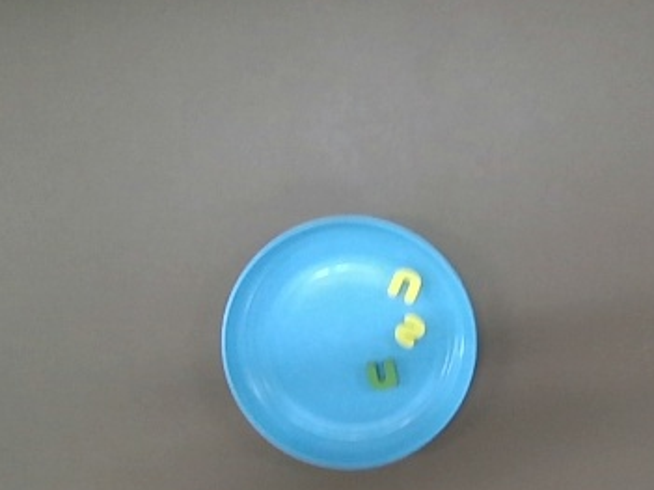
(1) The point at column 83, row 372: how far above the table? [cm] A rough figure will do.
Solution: Its height is 0 cm.
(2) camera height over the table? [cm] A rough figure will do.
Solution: The camera is at 58 cm.
